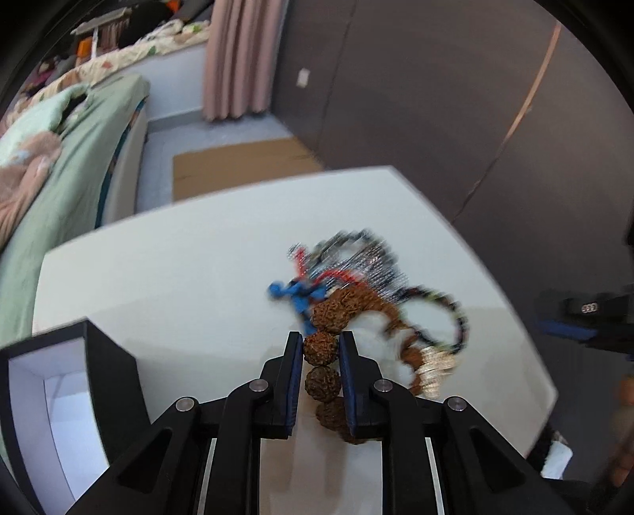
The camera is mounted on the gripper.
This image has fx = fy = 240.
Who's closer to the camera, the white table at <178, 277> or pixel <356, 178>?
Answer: The white table at <178, 277>.
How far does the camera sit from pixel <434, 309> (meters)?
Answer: 0.186 meters.
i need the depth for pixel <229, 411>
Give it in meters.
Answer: 0.063 meters.
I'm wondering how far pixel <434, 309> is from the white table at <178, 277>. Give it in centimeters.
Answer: 20.2 centimeters.
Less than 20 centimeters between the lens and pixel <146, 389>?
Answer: Yep.
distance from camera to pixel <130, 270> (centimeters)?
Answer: 15.0 centimeters.
